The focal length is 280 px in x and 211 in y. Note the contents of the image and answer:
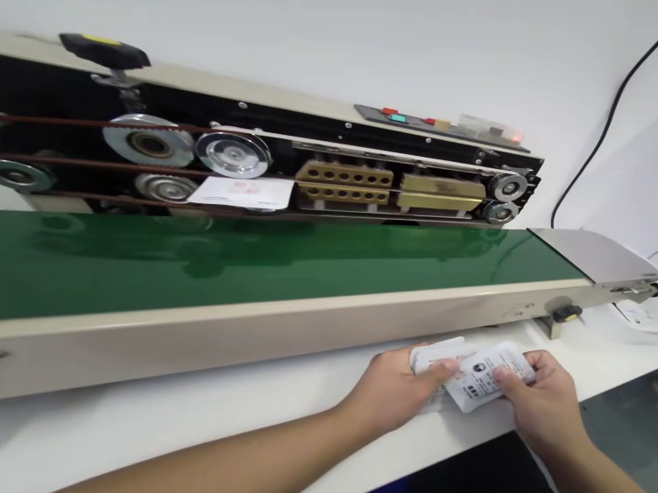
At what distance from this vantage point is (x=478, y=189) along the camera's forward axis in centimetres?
31.9

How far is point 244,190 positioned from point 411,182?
159 mm

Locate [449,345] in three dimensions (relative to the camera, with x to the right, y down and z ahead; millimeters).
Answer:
(113, 133, 255)

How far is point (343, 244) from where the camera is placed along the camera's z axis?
0.400 m

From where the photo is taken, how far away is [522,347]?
311 millimetres

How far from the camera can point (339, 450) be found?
209mm

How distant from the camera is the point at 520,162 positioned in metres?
0.338

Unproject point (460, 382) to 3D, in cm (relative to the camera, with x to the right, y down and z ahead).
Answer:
(12.0, 17.9, 24.1)

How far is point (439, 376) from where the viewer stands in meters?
0.228

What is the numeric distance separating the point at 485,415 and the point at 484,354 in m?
0.086

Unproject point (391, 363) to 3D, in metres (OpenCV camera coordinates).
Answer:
(0.051, 0.141, 0.247)

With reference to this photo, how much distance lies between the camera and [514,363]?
22.3cm

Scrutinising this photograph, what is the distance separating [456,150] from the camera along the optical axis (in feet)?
1.115

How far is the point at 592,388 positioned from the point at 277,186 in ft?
1.647

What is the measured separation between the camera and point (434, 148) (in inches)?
13.80
